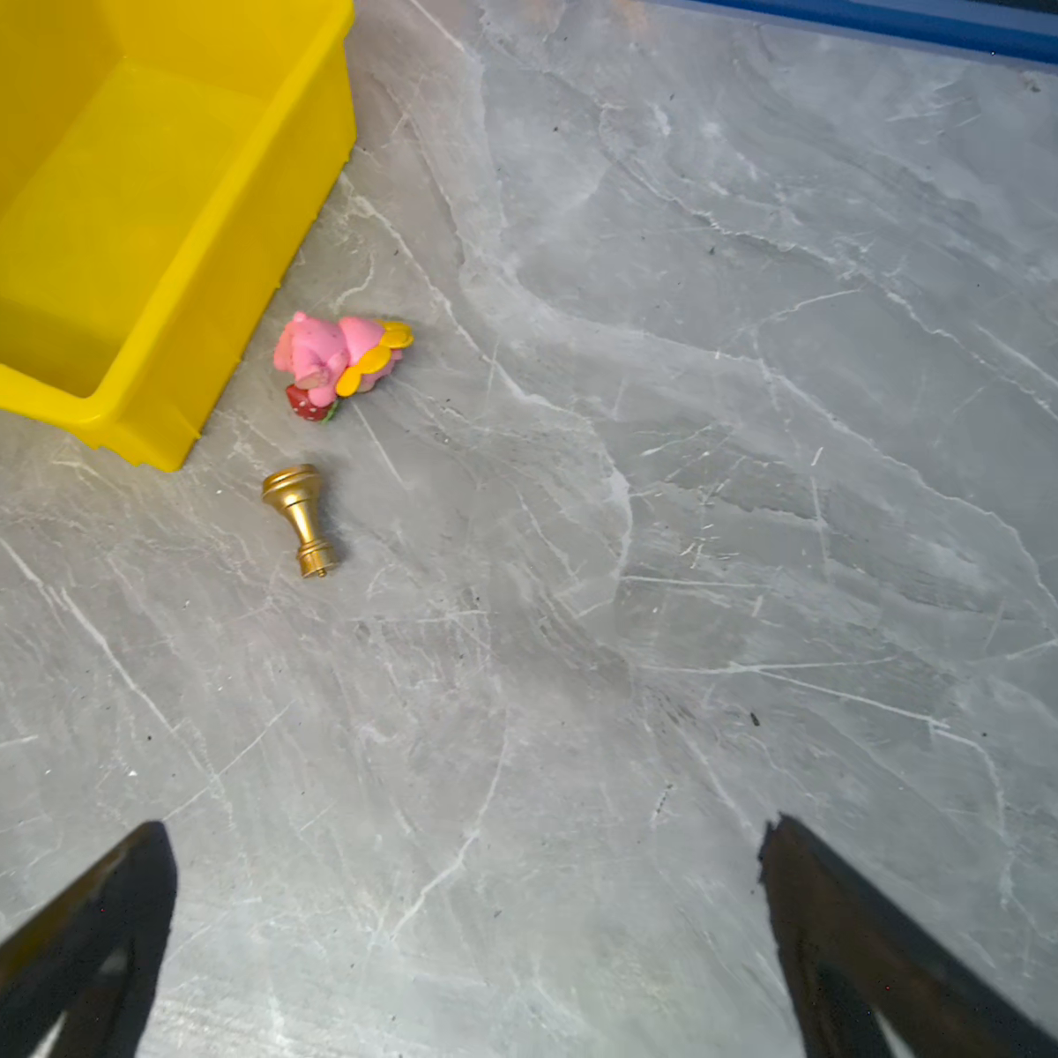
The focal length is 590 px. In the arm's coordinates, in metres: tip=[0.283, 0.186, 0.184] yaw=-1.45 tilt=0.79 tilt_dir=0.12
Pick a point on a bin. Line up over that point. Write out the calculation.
Bin: at (38, 233)
Spot straight below the gripper: (464, 771)
Offset right in the picture ≈ -0.236 m
Offset up in the picture ≈ 0.263 m
Picture right, in the arm's axes = (cos(yaw), sin(yaw)) = (cos(-1.45), sin(-1.45)) = (0.121, -0.993)
Picture up, in the arm's axes = (-sin(yaw), cos(yaw)) = (0.993, 0.121)
Move = offset right × picture right + offset up × picture up = -0.236 × (0.121, -0.993) + 0.263 × (0.993, 0.121) = (0.233, 0.266) m
Goal = tip + move = (0.283, 0.186) + (0.233, 0.266) = (0.516, 0.452) m
Length of the move = √(0.233² + 0.266²) = 0.354 m
Lined up before moving (within 0.02 m)? 0.354 ≥ 0.02, so no
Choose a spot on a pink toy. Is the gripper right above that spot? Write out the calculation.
Pink toy: at (338, 358)
Spot straight below the gripper: (464, 771)
Offset right in the picture ≈ -0.058 m
Offset up in the picture ≈ 0.170 m
Picture right, in the arm's axes = (cos(yaw), sin(yaw)) = (cos(-1.45), sin(-1.45)) = (0.121, -0.993)
Picture up, in the arm's axes = (-sin(yaw), cos(yaw)) = (0.993, 0.121)
Move = offset right × picture right + offset up × picture up = -0.058 × (0.121, -0.993) + 0.170 × (0.993, 0.121) = (0.162, 0.078) m
Goal = tip + move = (0.283, 0.186) + (0.162, 0.078) = (0.445, 0.264) m
Length of the move = √(0.162² + 0.078²) = 0.180 m
Lined up (within 0.02 m)? 0.180 ≥ 0.02, so no
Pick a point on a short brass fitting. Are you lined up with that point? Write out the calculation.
Short brass fitting: at (290, 487)
Spot straight below the gripper: (464, 771)
Offset right in the picture ≈ -0.078 m
Offset up in the picture ≈ 0.114 m
Picture right, in the arm's axes = (cos(yaw), sin(yaw)) = (cos(-1.45), sin(-1.45)) = (0.121, -0.993)
Picture up, in the arm's axes = (-sin(yaw), cos(yaw)) = (0.993, 0.121)
Move = offset right × picture right + offset up × picture up = -0.078 × (0.121, -0.993) + 0.114 × (0.993, 0.121) = (0.104, 0.091) m
Goal = tip + move = (0.283, 0.186) + (0.104, 0.091) = (0.387, 0.277) m
Length of the move = √(0.104² + 0.091²) = 0.138 m
Lined up (within 0.02 m)? 0.138 ≥ 0.02, so no
